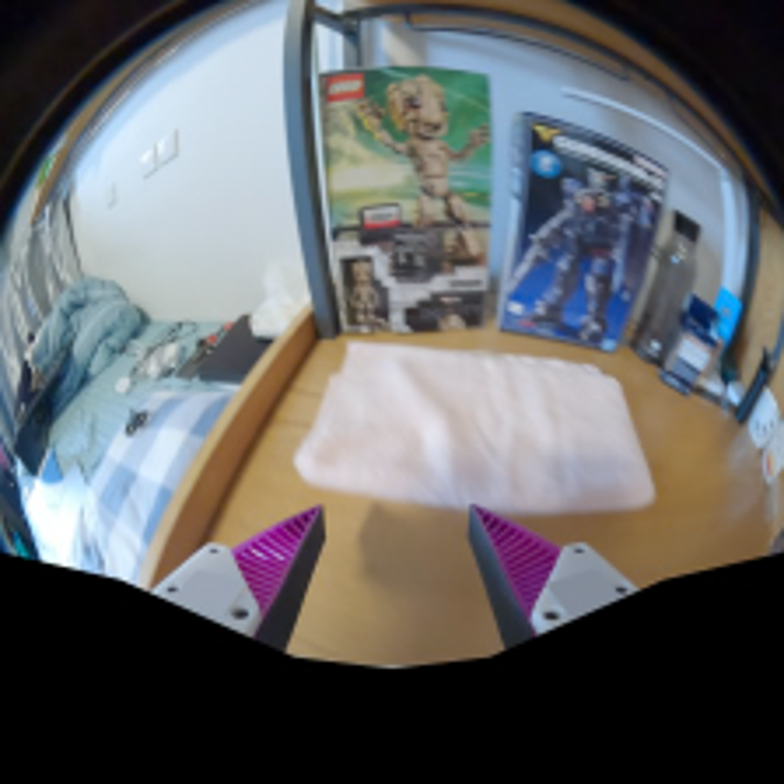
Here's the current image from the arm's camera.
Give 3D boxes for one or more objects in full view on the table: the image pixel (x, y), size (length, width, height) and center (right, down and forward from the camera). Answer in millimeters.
1. white folded towel: [414, 425]; [354, 198, 16]; [101, 28, 296] mm

